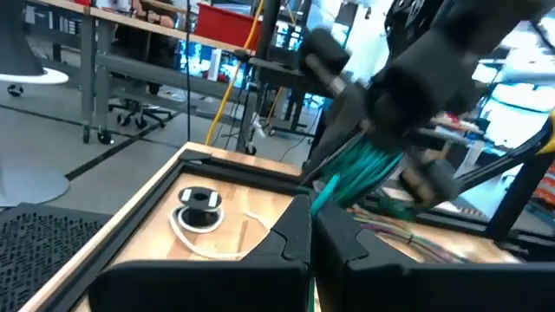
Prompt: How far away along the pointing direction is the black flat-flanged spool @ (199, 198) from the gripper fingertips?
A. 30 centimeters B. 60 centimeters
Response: A. 30 centimeters

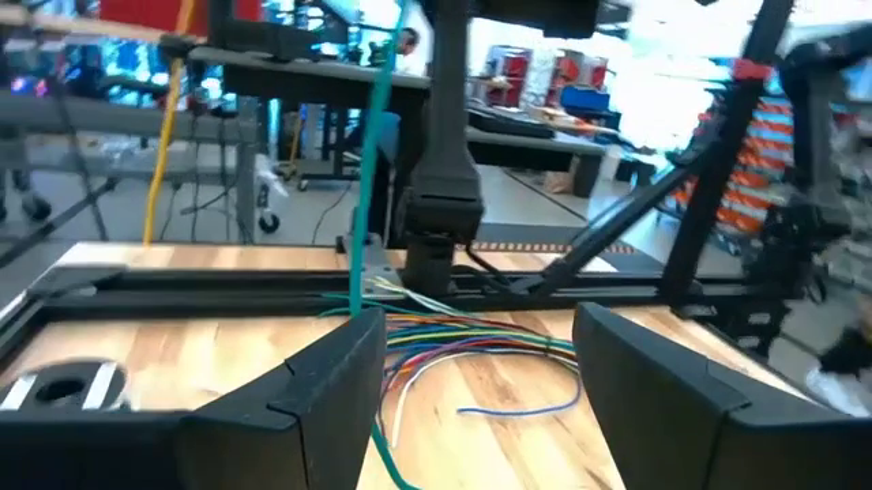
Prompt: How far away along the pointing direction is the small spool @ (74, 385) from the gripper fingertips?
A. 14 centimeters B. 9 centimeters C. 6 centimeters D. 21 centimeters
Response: A. 14 centimeters

